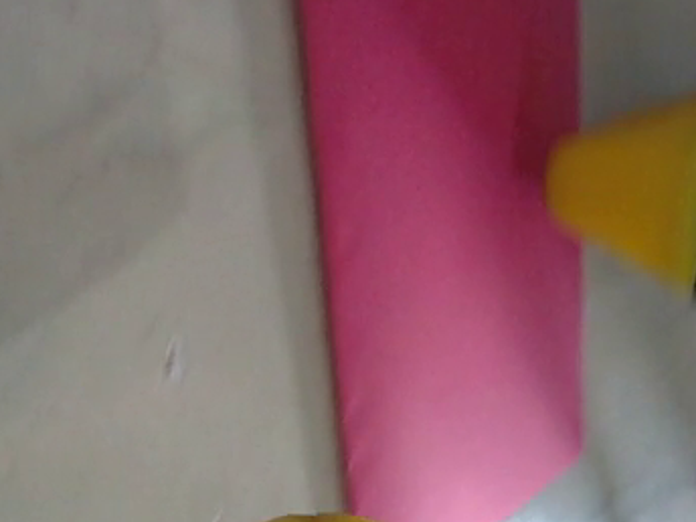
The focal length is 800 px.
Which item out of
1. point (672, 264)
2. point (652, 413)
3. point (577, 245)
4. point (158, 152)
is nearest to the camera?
point (158, 152)

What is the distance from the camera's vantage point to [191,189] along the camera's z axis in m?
0.135

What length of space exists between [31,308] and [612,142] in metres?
0.118

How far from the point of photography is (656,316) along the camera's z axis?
0.263 m

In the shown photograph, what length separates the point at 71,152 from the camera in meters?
0.120

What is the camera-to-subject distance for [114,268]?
0.128 metres

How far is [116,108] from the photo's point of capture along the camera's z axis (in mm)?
124

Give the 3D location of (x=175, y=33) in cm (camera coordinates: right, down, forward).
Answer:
(-2.8, -3.7, 12.8)

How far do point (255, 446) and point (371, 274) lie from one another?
1.68 inches

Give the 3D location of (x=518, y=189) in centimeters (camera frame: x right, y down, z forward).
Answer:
(4.2, -1.8, 19.9)

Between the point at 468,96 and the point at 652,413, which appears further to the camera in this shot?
the point at 652,413

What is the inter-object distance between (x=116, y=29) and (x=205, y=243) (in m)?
0.039

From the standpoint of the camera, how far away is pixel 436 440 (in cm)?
19.2

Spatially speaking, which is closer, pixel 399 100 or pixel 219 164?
pixel 219 164

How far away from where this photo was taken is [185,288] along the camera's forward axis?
0.451 feet

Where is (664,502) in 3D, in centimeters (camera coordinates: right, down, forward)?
(11.3, 8.7, 29.0)

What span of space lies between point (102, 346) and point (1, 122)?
39 mm

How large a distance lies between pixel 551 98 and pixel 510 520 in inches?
4.52

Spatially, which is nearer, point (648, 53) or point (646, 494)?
point (648, 53)

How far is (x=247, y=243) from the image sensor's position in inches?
5.72

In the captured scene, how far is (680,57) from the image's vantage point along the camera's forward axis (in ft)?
0.806

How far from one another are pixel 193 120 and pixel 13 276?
0.129 feet

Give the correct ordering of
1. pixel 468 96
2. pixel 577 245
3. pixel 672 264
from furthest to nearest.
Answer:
pixel 577 245, pixel 468 96, pixel 672 264
